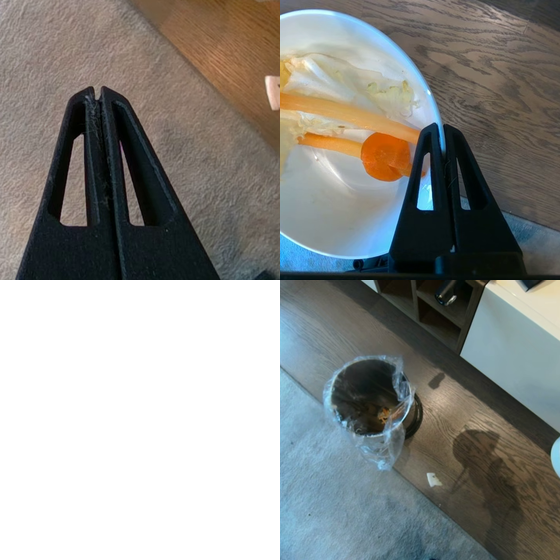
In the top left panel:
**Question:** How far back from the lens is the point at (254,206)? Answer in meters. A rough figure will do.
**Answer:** 0.68 m

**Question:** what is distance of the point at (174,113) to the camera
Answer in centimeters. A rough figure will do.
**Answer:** 64 cm

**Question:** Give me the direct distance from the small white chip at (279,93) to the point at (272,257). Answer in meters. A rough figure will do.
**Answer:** 0.26 m

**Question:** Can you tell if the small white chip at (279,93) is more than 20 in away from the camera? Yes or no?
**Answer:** yes

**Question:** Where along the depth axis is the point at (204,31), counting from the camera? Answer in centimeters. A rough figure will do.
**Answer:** 64 cm

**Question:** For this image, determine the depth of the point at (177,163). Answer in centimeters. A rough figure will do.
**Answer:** 64 cm

